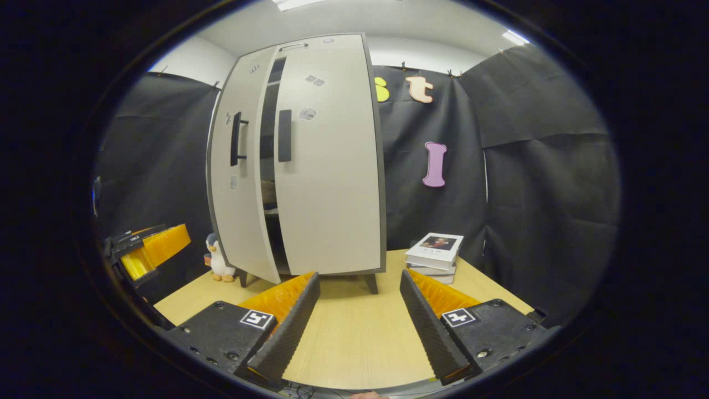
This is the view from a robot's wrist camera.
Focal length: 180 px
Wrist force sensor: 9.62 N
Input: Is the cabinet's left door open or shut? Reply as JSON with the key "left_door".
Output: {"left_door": "open"}
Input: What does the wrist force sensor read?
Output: The wrist force sensor reads 9.62 N.
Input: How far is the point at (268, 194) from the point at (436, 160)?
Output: 0.894 m
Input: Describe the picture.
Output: A wide-angle view shows a pale two-door cabinet on a light wooden surface, with a penguin figure and a stack of books beside it and black cloth hung behind.
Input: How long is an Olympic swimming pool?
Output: An Olympic swimming pool is 50 metres long.
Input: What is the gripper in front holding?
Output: The gripper in front is open and isn't holding anything.
